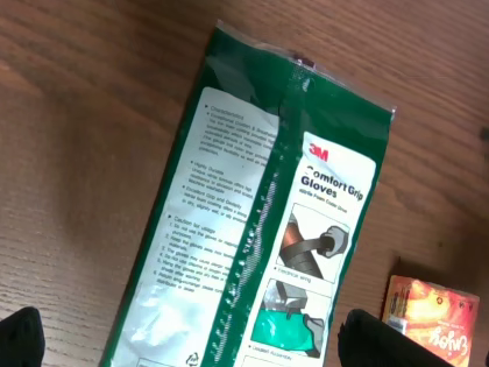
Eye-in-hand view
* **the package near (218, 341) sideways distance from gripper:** 17 millimeters to the right.
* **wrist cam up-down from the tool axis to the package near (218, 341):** 98 millimeters down.
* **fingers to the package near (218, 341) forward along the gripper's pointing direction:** 87 millimeters.
